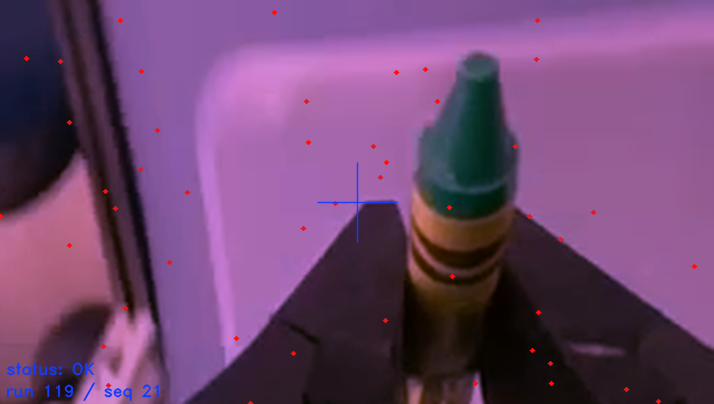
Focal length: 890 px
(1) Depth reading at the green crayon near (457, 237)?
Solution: 0.080 metres
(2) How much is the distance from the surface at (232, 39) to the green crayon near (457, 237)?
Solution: 0.204 metres
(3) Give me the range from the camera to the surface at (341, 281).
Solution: 0.080 metres
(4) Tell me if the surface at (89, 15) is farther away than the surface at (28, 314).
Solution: no
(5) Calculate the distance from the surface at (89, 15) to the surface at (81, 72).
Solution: 0.021 metres
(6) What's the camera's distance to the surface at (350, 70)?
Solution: 0.247 metres
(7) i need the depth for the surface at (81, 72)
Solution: 0.314 metres
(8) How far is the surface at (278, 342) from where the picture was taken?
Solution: 0.071 metres
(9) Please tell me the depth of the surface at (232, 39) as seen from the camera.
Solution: 0.272 metres
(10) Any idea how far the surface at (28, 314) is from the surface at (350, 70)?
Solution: 1.347 metres
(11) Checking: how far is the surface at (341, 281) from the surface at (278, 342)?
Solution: 0.011 metres
